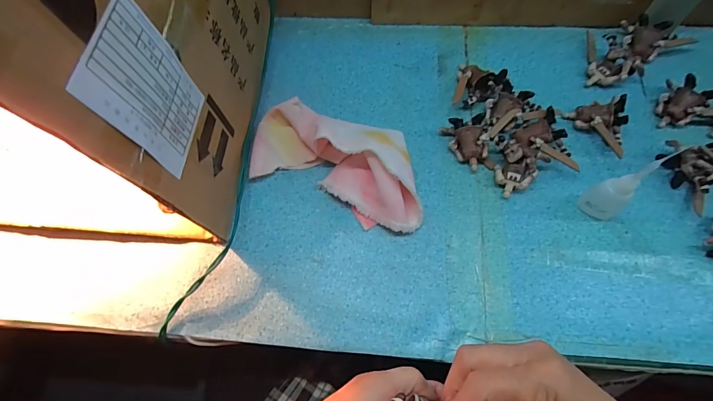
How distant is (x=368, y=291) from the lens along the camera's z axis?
0.358 metres

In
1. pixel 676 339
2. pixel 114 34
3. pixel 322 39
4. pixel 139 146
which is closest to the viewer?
pixel 114 34

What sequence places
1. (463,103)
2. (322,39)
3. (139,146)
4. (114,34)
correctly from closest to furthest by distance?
(114,34), (139,146), (463,103), (322,39)

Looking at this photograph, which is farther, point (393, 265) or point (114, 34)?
point (393, 265)

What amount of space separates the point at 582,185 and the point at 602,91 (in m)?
0.138

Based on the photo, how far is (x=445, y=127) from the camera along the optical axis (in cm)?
42.8

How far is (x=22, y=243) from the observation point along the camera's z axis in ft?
1.294

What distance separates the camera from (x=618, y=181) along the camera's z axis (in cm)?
33.3

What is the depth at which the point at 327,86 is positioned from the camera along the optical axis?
0.459m

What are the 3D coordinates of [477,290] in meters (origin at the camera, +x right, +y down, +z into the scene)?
(0.118, 0.088, 0.352)

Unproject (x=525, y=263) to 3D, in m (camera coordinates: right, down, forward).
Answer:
(0.169, 0.063, 0.362)

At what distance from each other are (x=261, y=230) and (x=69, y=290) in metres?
0.201

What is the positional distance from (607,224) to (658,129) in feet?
0.468

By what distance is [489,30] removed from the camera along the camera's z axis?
1.594 feet

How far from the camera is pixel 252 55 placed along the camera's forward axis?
418 mm

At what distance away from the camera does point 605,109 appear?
1.314ft

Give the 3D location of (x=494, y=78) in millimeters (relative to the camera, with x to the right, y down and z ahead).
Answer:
(162, -143, 424)

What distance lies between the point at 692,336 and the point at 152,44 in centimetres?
50.8

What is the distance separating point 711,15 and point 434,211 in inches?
18.26

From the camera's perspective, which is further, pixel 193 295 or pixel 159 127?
pixel 193 295

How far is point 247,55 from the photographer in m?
0.403

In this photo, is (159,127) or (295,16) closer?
(159,127)

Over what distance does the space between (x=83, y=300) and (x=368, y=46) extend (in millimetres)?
440
